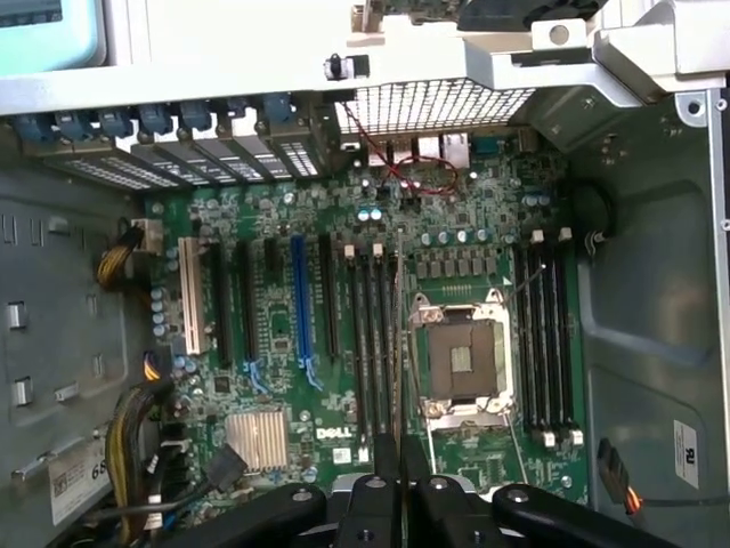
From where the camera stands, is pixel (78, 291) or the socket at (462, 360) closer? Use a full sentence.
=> Out of pixel (78, 291) and the socket at (462, 360), closest to the camera is pixel (78, 291).
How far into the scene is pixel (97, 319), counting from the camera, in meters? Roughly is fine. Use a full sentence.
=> Pixel (97, 319) is at a depth of 0.29 m.
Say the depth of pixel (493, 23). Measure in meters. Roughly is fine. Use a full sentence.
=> The range from the camera to pixel (493, 23) is 0.31 m.
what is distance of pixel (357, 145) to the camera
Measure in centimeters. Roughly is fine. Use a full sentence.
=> The camera sees pixel (357, 145) at a depth of 31 cm.
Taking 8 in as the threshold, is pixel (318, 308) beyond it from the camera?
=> Yes.
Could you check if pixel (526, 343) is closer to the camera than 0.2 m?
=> No.
